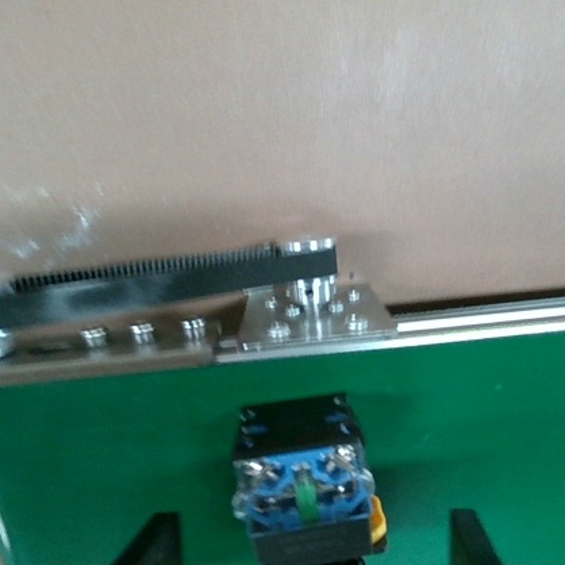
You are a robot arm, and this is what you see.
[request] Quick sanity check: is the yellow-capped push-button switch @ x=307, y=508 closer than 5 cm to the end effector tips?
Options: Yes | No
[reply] Yes
